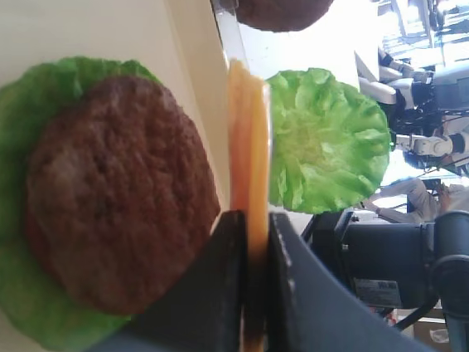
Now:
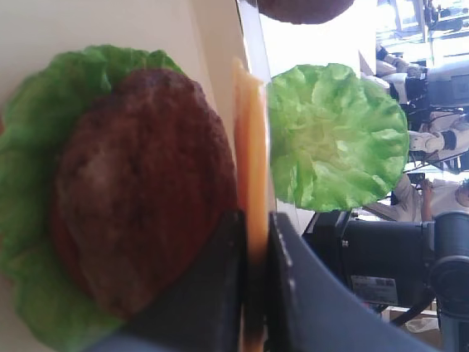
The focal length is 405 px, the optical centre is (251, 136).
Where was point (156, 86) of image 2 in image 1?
[122, 92]
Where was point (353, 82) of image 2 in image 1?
[333, 85]
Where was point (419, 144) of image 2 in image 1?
[428, 149]
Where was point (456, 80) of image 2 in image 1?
[462, 82]
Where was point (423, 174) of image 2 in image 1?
[438, 180]
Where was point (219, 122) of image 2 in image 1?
[192, 125]
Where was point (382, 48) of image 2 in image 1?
[387, 54]
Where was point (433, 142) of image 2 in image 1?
[442, 146]
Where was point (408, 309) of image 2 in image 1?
[412, 311]
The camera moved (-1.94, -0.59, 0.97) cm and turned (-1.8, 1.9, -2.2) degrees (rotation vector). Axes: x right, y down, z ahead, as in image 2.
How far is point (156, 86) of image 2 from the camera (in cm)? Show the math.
Same point in image 1: (122, 92)
Lens distortion: small
Without the rotation = (122, 92) rotated by (1.8, -1.9, 2.2) degrees = (109, 73)
Shift in x = 109 - 156 = -47 px
Pixels from centre = 109 - 251 = -142 px
Depth = (focal length · move right - pixels from centre · move ahead) / shift = (405 · (-1.94) - (-142) · 0.97) / (-47) = (-785.7 - (-137.74)) / (-47) = -647.96 / (-47) = 13.8 cm
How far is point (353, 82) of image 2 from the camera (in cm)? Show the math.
Same point in image 1: (333, 85)
Lens distortion: small
Without the rotation = (333, 85) rotated by (1.8, -1.9, 2.2) degrees = (322, 75)
Shift in x = 322 - 353 = -31 px
Pixels from centre = 322 - 251 = 71 px
Depth = (focal length · move right - pixels from centre · move ahead) / shift = (405 · (-1.94) - 71 · 0.97) / (-31) = (-785.7 - 68.87) / (-31) = -854.57 / (-31) = 27.6 cm
